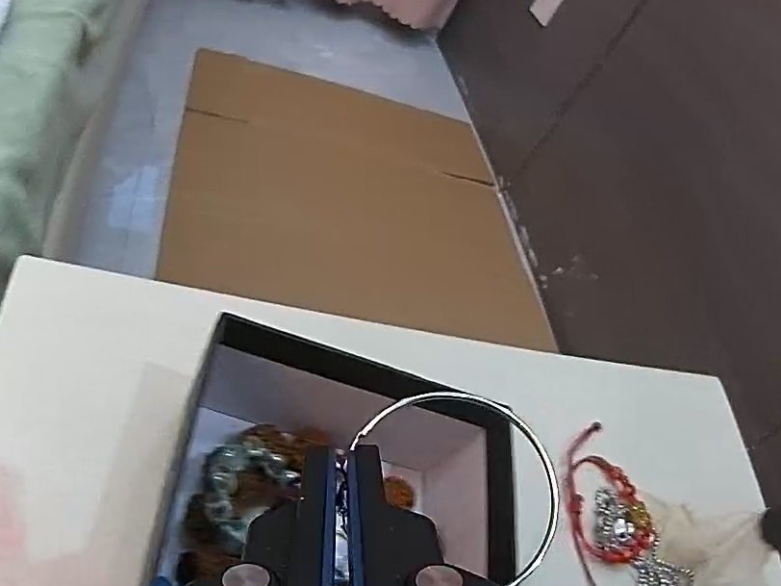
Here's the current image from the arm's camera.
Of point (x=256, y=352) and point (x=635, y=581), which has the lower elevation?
It's point (x=635, y=581).
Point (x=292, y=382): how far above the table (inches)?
It's 1.5 inches up.
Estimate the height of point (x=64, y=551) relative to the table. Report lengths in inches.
It's 0.0 inches up.
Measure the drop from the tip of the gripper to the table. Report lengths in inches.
The drop is 3.2 inches.
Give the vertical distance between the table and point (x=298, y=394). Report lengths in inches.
Its height is 1.2 inches.
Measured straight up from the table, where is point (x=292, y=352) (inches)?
Its height is 1.9 inches.
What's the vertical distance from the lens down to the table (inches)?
The camera is at 7.7 inches.
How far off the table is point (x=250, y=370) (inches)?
Its height is 1.5 inches.
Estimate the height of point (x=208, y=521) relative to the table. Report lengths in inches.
Its height is 1.2 inches.
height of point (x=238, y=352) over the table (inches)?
It's 1.7 inches up.
